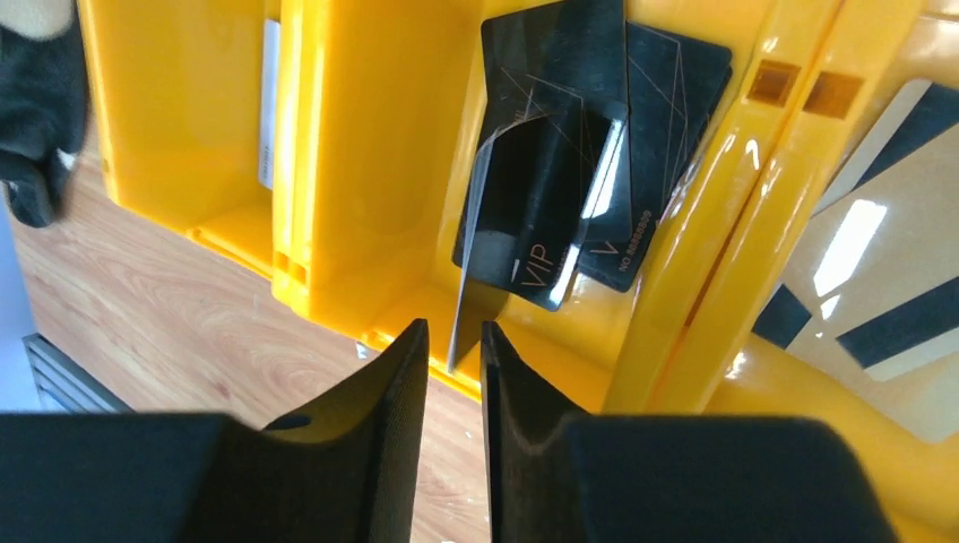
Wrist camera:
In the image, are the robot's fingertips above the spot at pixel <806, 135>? No.
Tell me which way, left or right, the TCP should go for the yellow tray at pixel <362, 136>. Left.
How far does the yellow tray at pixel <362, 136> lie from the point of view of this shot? ~15.7 cm.
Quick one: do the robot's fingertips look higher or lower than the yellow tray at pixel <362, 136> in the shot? Lower.
